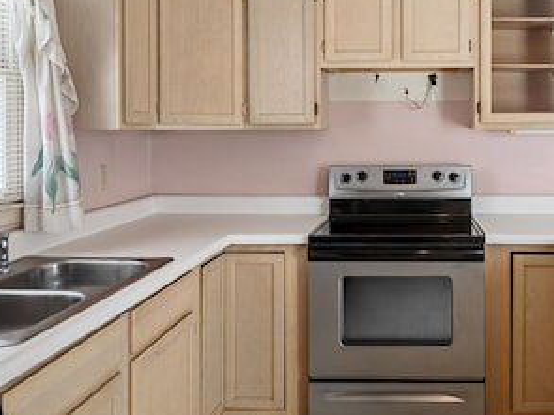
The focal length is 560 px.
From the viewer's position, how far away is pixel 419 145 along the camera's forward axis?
9.31 feet

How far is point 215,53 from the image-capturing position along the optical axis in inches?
103

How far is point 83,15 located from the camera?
7.46 ft

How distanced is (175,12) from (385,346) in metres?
1.72

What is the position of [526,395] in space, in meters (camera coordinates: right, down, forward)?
(1.06, 0.79, 2.31)

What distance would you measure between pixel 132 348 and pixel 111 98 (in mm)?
1010

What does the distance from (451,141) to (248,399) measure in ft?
5.05

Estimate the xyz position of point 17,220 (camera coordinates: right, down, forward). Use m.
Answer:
(-0.88, 0.03, 2.23)

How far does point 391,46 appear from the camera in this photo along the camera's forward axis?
2501 millimetres

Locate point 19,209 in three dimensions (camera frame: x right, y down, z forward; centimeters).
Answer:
(-88, -1, 223)

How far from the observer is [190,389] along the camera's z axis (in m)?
2.22

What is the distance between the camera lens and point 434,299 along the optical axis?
7.52ft

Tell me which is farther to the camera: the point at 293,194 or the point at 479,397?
the point at 293,194

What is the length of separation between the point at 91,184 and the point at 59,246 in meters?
0.45

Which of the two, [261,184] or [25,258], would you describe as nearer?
[25,258]

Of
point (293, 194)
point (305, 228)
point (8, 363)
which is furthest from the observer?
point (293, 194)

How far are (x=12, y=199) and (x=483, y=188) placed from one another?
6.80 feet

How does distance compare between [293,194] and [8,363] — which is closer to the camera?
[8,363]

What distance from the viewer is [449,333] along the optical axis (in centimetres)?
229

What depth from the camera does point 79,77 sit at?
2328mm

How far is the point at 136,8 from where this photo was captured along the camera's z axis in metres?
2.37

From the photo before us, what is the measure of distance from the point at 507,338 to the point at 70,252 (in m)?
1.75

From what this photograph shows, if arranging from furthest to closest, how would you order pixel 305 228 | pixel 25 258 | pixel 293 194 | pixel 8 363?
pixel 293 194, pixel 305 228, pixel 25 258, pixel 8 363
